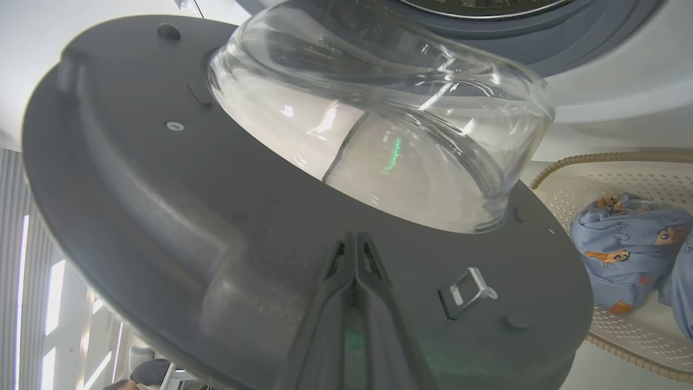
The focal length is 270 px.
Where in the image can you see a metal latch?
(468, 290)

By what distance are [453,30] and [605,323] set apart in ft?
1.33

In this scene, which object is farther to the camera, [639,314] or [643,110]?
[639,314]

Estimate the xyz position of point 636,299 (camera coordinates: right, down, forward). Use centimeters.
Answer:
(36.4, 13.2, 31.9)

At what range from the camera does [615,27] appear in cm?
19.1

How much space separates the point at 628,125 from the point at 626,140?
0.04 meters

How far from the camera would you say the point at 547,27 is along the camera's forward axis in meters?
0.26

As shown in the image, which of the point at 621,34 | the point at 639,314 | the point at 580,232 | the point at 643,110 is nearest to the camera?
the point at 621,34

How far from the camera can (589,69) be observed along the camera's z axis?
25.4cm

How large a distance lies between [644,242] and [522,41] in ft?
0.97

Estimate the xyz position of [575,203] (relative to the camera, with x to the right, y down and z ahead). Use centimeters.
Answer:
(36.8, 1.5, 42.4)

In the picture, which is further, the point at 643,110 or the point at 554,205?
the point at 554,205

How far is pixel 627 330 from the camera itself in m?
0.29

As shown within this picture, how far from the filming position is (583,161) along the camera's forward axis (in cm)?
38.5

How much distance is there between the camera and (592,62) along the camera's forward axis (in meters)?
0.24

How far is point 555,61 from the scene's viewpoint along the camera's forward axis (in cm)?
26.2

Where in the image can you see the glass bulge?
(379,118)

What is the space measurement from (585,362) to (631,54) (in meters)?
0.45

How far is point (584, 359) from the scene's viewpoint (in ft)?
1.34
